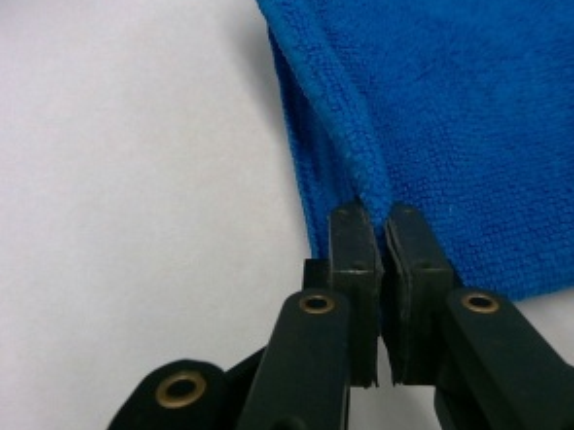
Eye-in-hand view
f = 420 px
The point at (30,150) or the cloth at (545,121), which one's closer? cloth at (545,121)
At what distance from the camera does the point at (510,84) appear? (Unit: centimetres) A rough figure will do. 12
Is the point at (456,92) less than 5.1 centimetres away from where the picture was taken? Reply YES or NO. NO
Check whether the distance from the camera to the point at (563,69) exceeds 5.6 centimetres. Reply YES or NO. YES
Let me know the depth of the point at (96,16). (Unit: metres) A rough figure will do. 0.19
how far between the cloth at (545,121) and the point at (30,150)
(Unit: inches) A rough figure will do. 7
